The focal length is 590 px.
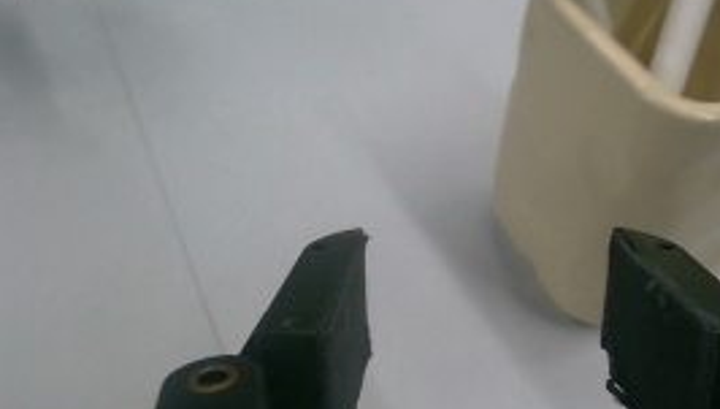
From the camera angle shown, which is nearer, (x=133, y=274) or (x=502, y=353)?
(x=502, y=353)

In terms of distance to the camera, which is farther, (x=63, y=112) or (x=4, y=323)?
(x=63, y=112)

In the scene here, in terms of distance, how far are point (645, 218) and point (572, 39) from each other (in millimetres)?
54

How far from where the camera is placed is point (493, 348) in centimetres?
21.0

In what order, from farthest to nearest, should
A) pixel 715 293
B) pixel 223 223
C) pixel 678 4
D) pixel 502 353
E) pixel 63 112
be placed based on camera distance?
pixel 63 112
pixel 223 223
pixel 502 353
pixel 678 4
pixel 715 293

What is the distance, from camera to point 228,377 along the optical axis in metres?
0.070

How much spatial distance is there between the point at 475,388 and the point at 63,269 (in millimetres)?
164

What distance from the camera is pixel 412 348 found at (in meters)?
0.212

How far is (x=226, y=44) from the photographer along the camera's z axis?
33.9 centimetres

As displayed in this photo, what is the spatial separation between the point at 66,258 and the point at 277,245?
82mm

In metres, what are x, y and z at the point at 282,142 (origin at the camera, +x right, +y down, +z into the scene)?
(-0.035, -0.029, 0.286)

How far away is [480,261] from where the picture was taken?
23.6 centimetres

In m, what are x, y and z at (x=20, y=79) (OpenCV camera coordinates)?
(-0.168, -0.061, 0.321)

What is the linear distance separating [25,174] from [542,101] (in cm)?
22.5

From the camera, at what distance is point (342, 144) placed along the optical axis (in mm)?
284

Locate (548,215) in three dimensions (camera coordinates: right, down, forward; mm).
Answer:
(65, 4, 197)

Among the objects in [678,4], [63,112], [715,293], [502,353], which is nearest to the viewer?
[715,293]

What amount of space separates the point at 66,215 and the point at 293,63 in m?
0.135

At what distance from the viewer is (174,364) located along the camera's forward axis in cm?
21.3

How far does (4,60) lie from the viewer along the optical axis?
1.090ft

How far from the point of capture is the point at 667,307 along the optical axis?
7.5 cm

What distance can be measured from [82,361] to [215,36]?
196 mm

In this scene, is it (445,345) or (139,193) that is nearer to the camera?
(445,345)
